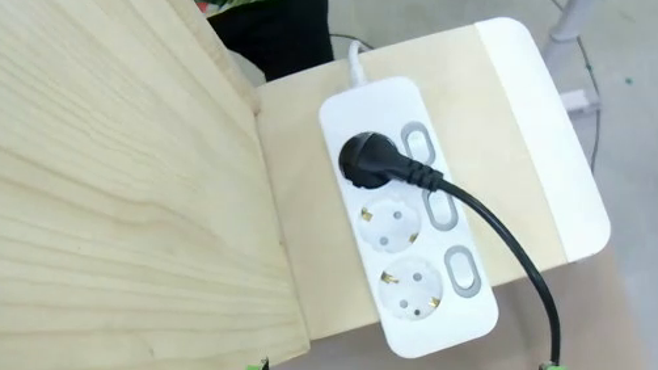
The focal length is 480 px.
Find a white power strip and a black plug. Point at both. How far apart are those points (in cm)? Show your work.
White power strip: pixel (426, 276), depth ≈ 29.4 cm
Black plug: pixel (371, 160), depth ≈ 28.3 cm
Difference across the image ≈ 7.7 cm
Depth difference = 29.4 − 28.3 = 1.1 cm
Straight-line distance = √(difference across the image² + depth difference²) = √(7.7² + 1.1²) = 7.8 cm
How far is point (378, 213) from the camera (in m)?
0.30
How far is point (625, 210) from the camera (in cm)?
127.3
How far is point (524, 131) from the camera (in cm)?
33.4
